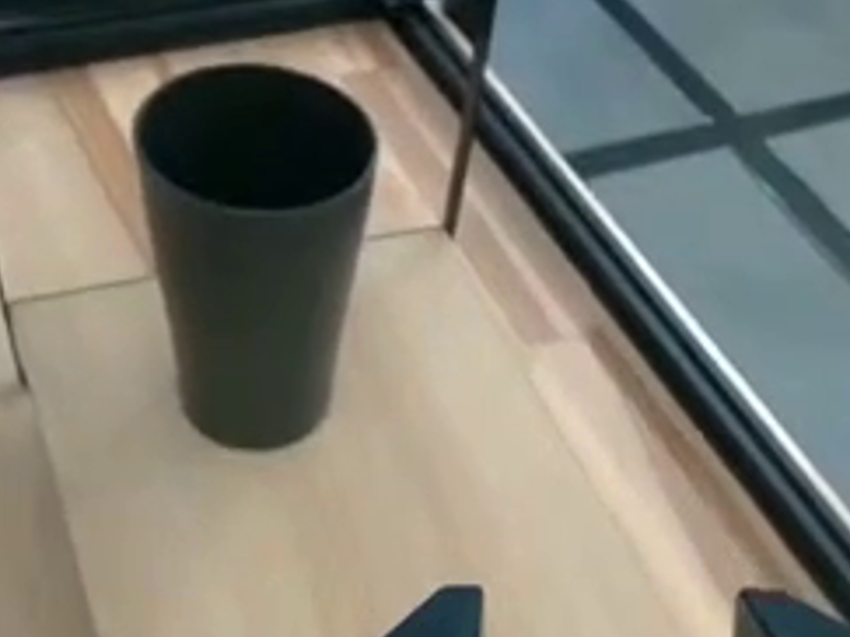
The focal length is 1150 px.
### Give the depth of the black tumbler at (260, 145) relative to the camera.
403 mm

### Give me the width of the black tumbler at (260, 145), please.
64 mm

